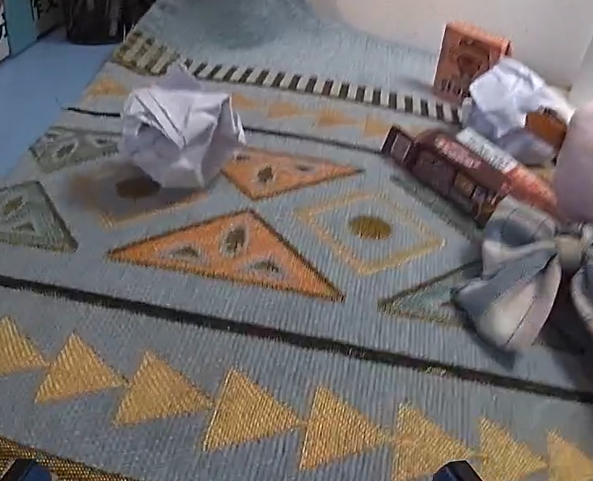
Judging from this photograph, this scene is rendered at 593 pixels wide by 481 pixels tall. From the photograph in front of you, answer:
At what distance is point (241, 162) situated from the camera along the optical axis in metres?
0.233

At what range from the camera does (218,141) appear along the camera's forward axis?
0.640 feet

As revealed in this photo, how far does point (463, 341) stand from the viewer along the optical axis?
167 millimetres

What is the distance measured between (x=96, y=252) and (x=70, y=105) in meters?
0.136

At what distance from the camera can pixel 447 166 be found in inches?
8.97

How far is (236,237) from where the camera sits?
0.630 ft

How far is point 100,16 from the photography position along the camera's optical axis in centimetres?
34.9

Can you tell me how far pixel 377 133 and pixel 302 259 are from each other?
11.7 centimetres

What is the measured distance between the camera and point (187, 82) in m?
0.198

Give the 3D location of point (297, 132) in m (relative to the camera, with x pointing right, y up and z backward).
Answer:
(0.001, 0.058, -0.262)

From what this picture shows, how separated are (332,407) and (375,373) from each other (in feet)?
0.066

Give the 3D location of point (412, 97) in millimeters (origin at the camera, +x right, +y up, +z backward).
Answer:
(79, 98, -321)

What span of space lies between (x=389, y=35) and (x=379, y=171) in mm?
218

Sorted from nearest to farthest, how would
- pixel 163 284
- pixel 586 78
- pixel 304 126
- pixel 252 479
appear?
pixel 252 479 < pixel 163 284 < pixel 304 126 < pixel 586 78

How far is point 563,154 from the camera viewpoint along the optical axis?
0.609 ft

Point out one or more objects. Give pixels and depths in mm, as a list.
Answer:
- checked bow (557, 280): 167 mm
- dark snack box (452, 163): 226 mm
- lone crumpled paper ball (183, 135): 177 mm

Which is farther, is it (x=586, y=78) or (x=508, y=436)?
(x=586, y=78)

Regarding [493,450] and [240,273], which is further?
[240,273]
